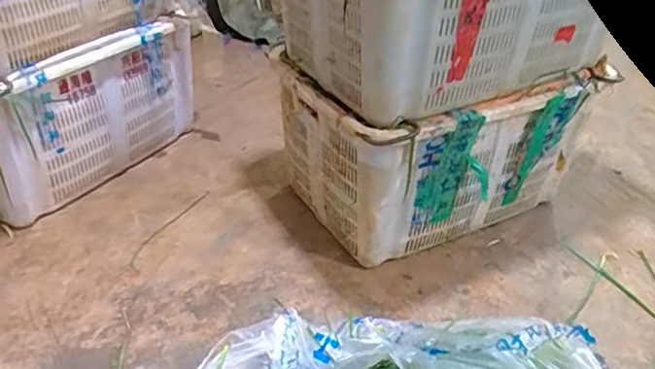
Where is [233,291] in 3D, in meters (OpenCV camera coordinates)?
(-0.197, 0.226, 1.199)

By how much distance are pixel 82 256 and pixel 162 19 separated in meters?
0.62

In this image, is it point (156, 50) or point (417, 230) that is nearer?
point (417, 230)

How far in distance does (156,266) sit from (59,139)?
360 millimetres

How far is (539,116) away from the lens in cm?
119.5

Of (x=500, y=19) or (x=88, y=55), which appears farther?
(x=88, y=55)

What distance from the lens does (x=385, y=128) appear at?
3.416 ft

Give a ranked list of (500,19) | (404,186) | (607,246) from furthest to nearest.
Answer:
(607,246) → (404,186) → (500,19)

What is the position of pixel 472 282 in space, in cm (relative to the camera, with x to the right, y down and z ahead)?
(31.8, 21.4, 124.8)

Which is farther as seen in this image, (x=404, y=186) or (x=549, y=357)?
(x=404, y=186)

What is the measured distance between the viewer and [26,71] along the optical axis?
3.755ft

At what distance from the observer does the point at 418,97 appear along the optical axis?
1.04 m

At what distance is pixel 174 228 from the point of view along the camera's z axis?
4.450 feet

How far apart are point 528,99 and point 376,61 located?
36.9 cm

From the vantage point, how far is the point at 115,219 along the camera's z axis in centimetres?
137.9

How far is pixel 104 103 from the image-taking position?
136.0 cm

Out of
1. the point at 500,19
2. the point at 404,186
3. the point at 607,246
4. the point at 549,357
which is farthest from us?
the point at 607,246

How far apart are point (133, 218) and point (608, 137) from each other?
1.44 metres

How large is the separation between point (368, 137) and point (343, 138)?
0.224 feet

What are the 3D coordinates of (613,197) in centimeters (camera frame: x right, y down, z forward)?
(77.2, 3.5, 153.6)

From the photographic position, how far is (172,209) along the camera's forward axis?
141.6 centimetres

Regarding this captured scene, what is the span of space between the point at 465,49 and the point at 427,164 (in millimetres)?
233

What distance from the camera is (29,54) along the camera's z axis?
3.889 ft
